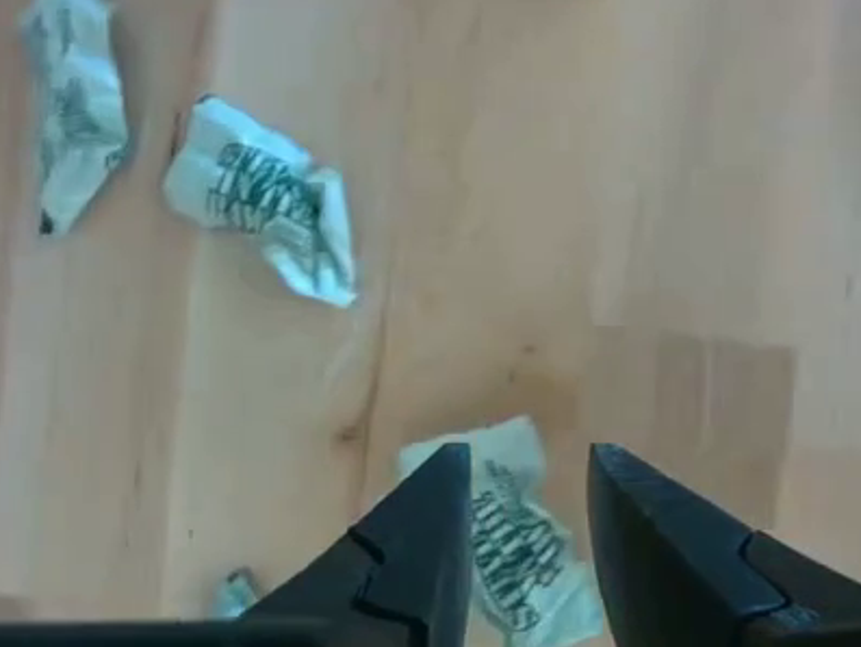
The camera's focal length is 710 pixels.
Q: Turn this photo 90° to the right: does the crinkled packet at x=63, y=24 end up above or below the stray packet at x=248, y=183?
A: Above
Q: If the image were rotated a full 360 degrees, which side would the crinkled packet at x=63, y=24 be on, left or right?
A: Left
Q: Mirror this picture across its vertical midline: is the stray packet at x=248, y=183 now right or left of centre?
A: Right
